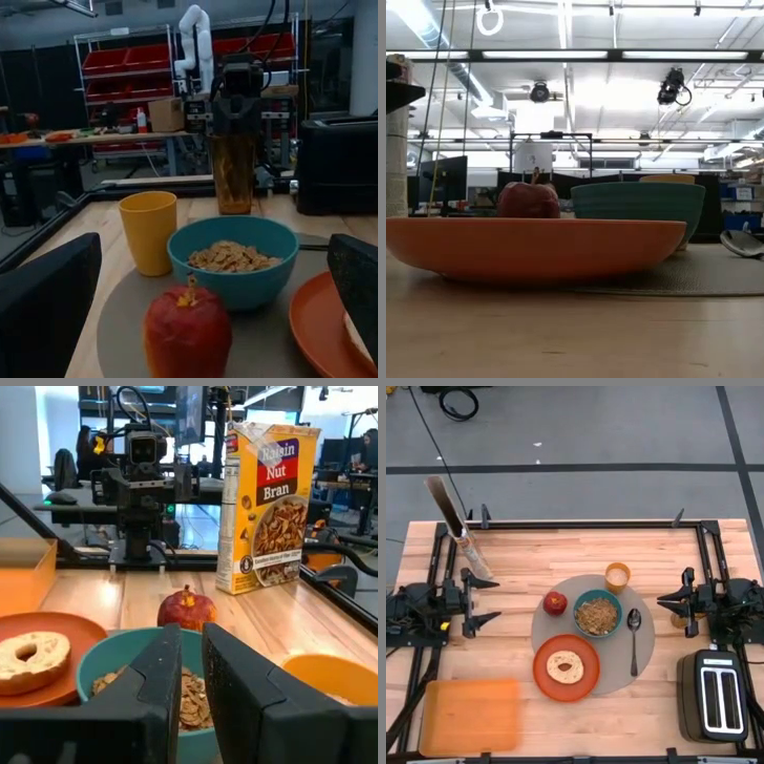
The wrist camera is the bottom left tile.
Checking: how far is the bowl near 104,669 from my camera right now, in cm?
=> ~31.8cm
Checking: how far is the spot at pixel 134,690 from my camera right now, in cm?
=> ~6.2cm
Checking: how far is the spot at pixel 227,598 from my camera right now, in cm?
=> ~63.8cm
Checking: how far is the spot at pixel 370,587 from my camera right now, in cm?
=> ~338.5cm
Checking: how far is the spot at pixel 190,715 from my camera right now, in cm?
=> ~27.4cm
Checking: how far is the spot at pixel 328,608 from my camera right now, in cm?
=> ~62.9cm
